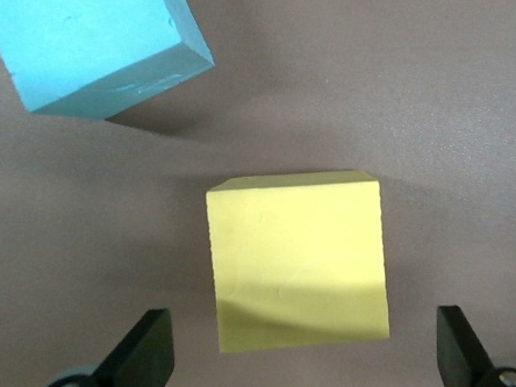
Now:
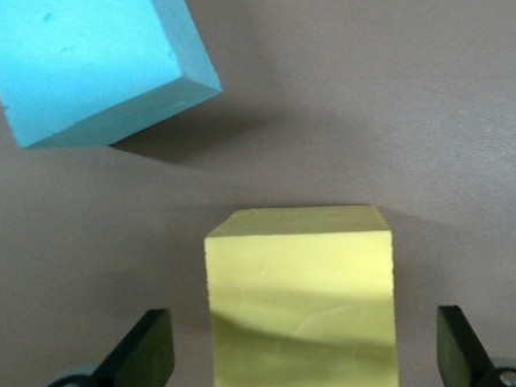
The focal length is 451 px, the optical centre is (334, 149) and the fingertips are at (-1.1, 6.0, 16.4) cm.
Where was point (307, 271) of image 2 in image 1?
[302, 220]
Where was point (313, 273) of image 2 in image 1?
[307, 222]
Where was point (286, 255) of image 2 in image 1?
[282, 205]
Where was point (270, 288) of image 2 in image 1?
[268, 237]
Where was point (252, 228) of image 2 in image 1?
[249, 185]
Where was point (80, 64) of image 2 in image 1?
[84, 32]
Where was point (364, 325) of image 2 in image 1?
[355, 271]
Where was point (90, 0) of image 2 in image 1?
out of view
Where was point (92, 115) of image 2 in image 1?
[96, 80]
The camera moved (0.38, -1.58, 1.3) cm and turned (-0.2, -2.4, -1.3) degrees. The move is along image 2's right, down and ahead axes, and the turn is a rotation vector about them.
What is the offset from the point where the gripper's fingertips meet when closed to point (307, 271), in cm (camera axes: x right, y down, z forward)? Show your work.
Match in image 1: (302, 220)
Lens distortion: small
Corrected for the turn = (302, 220) rotated by (0.2, 2.4, 1.3) degrees = (319, 218)
Shift in y = 218 - 271 = -53 px
Pixels from centre = 218 - 149 = 69 px
Depth = (focal length * move down - pixels from centre * move ahead) / shift = (451 * (-1.58) - 69 * 1.3) / (-53) = (-712.58 - 89.7) / (-53) = -802.28 / (-53) = 15.1 cm
Right of the camera = (x - centre x) * depth / focal length = (307 - 334) * 15.1 / 451 = -0.9 cm
Down from the camera = (y - centre y) * depth / focal length = (271 - 149) * 15.1 / 451 = 4.1 cm
From the fingertips = (right, down, depth) - fingertips = (-0.9, 4.1, 15.1) - (-1.1, 6.0, 16.4) = (0.2, -1.9, -1.3) cm
Between the fingers? no
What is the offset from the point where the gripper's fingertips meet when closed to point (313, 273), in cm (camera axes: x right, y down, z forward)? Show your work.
Match in image 1: (307, 222)
Lens distortion: small
Corrected for the turn = (307, 222) rotated by (0.2, 2.4, 1.3) degrees = (324, 220)
Shift in y = 220 - 273 = -53 px
Pixels from centre = 220 - 149 = 71 px
Depth = (focal length * move down - pixels from centre * move ahead) / shift = (451 * (-1.58) - 71 * 1.3) / (-53) = (-712.58 - 92.3) / (-53) = -804.88 / (-53) = 15.2 cm
Right of the camera = (x - centre x) * depth / focal length = (313 - 334) * 15.2 / 451 = -0.7 cm
Down from the camera = (y - centre y) * depth / focal length = (273 - 149) * 15.2 / 451 = 4.2 cm
From the fingertips = (right, down, depth) - fingertips = (-0.7, 4.2, 15.2) - (-1.1, 6.0, 16.4) = (0.4, -1.8, -1.2) cm
Between the fingers? no
